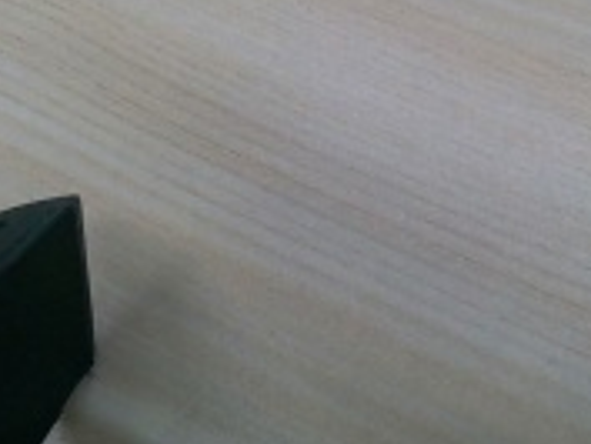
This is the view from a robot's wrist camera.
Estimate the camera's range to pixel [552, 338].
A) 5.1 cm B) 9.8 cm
B
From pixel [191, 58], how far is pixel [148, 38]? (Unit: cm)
0.9 cm
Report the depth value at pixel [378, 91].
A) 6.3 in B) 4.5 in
B
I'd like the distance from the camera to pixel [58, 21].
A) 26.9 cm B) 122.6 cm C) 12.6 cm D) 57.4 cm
C
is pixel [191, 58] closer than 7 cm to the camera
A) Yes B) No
B
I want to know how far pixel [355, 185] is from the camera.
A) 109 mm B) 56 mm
A
